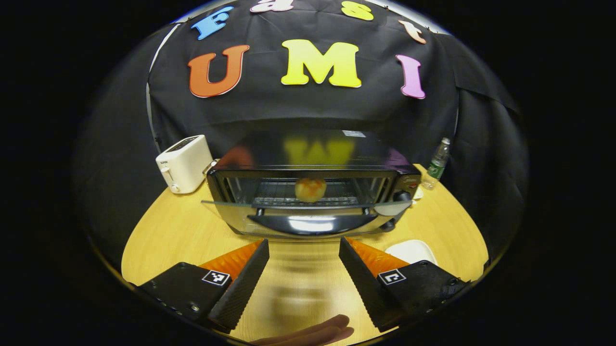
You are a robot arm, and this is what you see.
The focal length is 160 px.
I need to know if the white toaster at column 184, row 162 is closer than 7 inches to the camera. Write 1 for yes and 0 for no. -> 0
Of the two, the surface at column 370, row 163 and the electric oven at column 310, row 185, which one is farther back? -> The electric oven at column 310, row 185.
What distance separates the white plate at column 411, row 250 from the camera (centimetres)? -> The camera is 24.3 centimetres from the white plate at column 411, row 250.
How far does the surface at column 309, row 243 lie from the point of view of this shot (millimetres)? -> Its depth is about 290 millimetres.
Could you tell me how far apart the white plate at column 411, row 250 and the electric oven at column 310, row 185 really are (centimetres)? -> I get 28.8 centimetres.
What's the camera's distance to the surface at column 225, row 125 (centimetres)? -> Depth: 58.3 centimetres.
